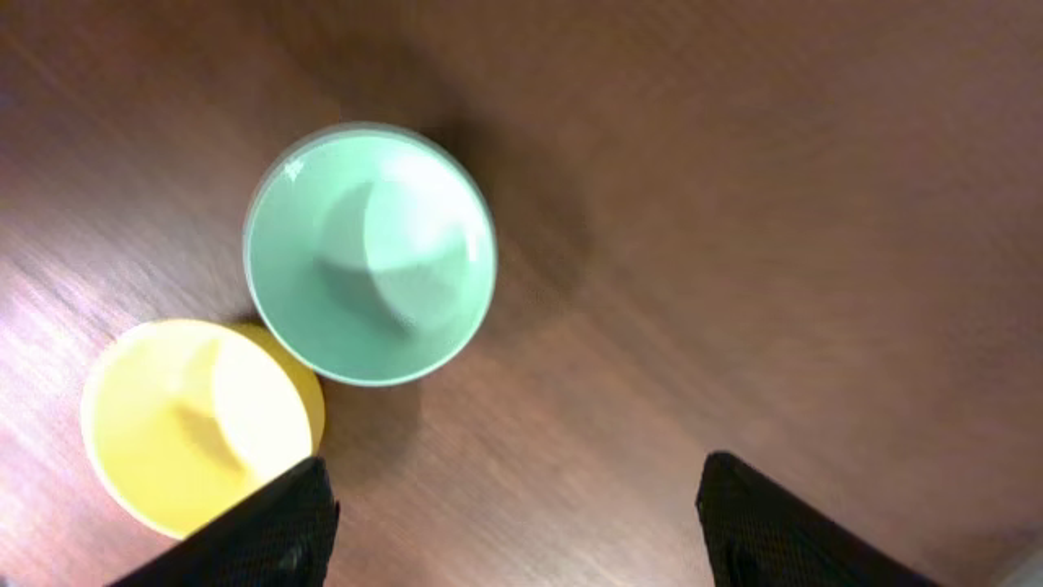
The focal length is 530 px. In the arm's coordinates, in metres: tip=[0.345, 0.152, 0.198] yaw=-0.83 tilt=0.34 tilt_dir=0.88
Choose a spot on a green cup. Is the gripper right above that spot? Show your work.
Green cup: at (370, 245)
Going straight down, the gripper lands at: (539, 309)
Gap right in the picture ≈ -0.095 m
Gap up in the picture ≈ 0.035 m
Picture right, in the arm's axes = (cos(yaw), sin(yaw)) = (cos(-0.83), sin(-0.83)) = (0.675, -0.738)
Picture up, in the arm's axes = (-sin(yaw), cos(yaw)) = (0.738, 0.675)
Move = gap right × picture right + gap up × picture up = -0.095 × (0.675, -0.738) + 0.035 × (0.738, 0.675) = (-0.038, 0.094) m
Goal = tip + move = (0.345, 0.152) + (-0.038, 0.094) = (0.307, 0.246) m
Distance to move = √((-0.038)² + 0.094²) = 0.101 m
Lined up (within 0.02 m)? 0.101 ≥ 0.02, so no
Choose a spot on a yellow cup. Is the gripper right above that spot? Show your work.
Yellow cup: at (201, 413)
Going straight down, the gripper lands at: (539, 309)
Gap right in the picture ≈ -0.203 m
Gap up in the picture ≈ -0.066 m
Picture right, in the arm's axes = (cos(yaw), sin(yaw)) = (cos(-0.83), sin(-0.83)) = (0.675, -0.738)
Picture up, in the arm's axes = (-sin(yaw), cos(yaw)) = (0.738, 0.675)
Move = gap right × picture right + gap up × picture up = -0.203 × (0.675, -0.738) + (-0.066) × (0.738, 0.675) = (-0.186, 0.105) m
Goal = tip + move = (0.345, 0.152) + (-0.186, 0.105) = (0.159, 0.257) m
Distance to move = √((-0.186)² + 0.105²) = 0.214 m
Lined up (within 0.02 m)? 0.214 ≥ 0.02, so no
